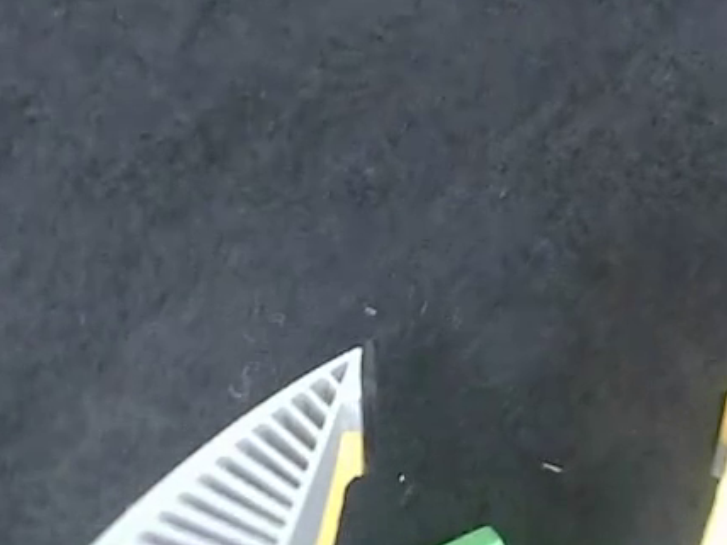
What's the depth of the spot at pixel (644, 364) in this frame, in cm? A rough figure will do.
16cm
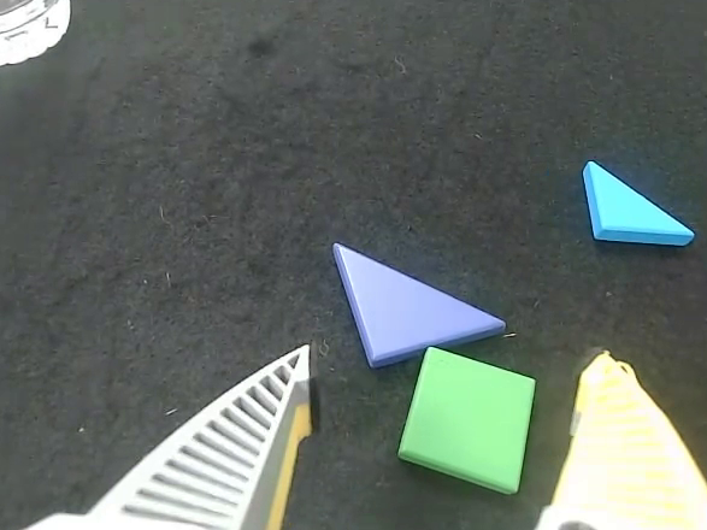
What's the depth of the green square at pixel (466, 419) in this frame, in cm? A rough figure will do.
16cm
